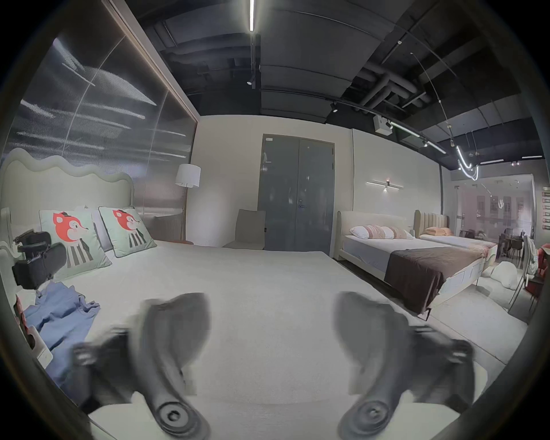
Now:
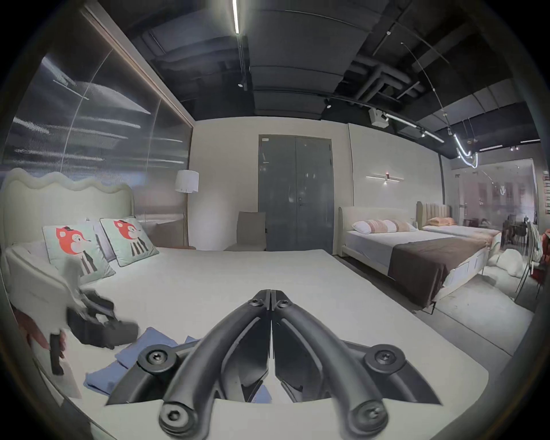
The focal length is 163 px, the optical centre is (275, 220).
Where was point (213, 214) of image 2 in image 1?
[212, 211]
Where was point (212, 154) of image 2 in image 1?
[215, 150]
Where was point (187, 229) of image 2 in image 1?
[185, 223]
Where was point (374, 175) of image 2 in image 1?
[375, 182]
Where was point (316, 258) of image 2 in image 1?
[316, 260]
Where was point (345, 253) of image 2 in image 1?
[342, 257]
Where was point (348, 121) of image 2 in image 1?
[352, 126]
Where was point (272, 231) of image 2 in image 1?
[271, 231]
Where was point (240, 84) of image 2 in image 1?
[249, 82]
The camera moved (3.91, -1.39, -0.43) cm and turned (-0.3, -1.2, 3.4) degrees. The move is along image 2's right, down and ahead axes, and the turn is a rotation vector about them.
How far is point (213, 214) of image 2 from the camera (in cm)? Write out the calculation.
In image 1: (212, 211)
Lens distortion: small
With the camera's turn undone = (212, 211) rotated by (0.3, 1.2, -3.4) degrees = (215, 214)
Disparity in x = 215 − 213 = 2 px, too small to triangulate
Estimated depth ≈ 285.7 cm
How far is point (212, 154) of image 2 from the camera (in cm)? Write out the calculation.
In image 1: (215, 150)
Lens distortion: too large to triangulate
Estimated depth ≈ 282.1 cm
